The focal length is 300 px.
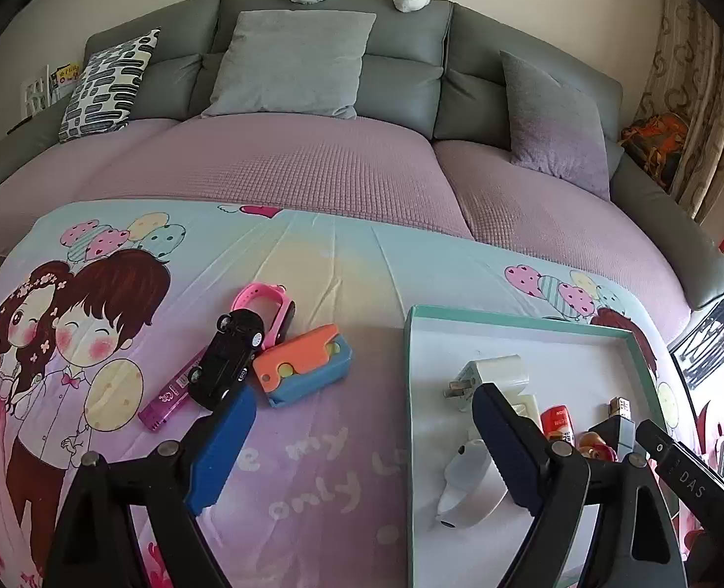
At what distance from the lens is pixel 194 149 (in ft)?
1.532

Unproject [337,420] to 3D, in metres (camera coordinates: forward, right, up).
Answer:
(0.194, -0.017, -0.086)

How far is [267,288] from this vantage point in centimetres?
24.7

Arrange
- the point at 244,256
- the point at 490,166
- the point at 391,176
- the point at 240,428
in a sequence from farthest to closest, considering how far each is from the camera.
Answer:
the point at 490,166 > the point at 391,176 > the point at 244,256 > the point at 240,428

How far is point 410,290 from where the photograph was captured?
0.927ft

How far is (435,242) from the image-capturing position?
35.0 centimetres

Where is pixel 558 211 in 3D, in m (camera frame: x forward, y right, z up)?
(0.499, 0.394, 0.169)

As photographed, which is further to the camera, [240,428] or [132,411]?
[132,411]

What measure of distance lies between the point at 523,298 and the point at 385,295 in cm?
15.8

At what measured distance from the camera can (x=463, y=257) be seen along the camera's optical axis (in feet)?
1.103

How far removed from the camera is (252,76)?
0.573 meters

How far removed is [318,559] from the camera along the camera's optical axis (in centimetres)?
12.7

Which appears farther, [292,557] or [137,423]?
[137,423]

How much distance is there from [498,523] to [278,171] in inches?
19.63

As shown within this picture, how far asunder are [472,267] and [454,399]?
0.169 metres

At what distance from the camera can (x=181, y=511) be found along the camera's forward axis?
46 mm

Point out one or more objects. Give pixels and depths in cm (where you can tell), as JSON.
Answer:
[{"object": "green-edged white tray", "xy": [415, 360]}, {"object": "black toy car", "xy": [228, 360], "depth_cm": 18.2}, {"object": "cartoon-print cloth", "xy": [334, 459], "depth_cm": 17.6}, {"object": "orange-and-blue toy", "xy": [305, 365], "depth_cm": 20.0}, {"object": "purple lighter", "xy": [167, 400], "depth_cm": 17.0}, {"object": "pink watch", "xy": [265, 306], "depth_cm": 24.7}]

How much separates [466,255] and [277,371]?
0.825 ft
